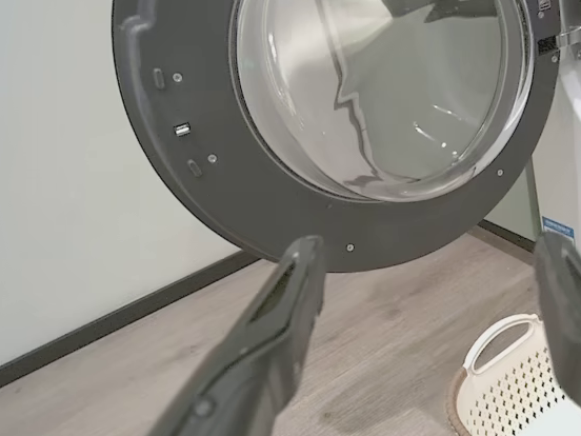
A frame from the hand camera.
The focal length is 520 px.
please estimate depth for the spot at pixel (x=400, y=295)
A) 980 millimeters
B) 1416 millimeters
A)

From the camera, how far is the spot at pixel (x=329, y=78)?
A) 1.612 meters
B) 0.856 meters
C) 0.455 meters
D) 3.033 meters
C)

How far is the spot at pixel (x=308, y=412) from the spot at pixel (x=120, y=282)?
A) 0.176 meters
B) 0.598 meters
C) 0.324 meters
B)

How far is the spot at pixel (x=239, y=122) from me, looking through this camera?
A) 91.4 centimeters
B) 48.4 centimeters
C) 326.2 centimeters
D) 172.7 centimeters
B)

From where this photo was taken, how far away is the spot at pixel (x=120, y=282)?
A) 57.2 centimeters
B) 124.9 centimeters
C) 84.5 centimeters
B)

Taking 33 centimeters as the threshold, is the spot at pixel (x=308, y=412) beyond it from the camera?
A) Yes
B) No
A)

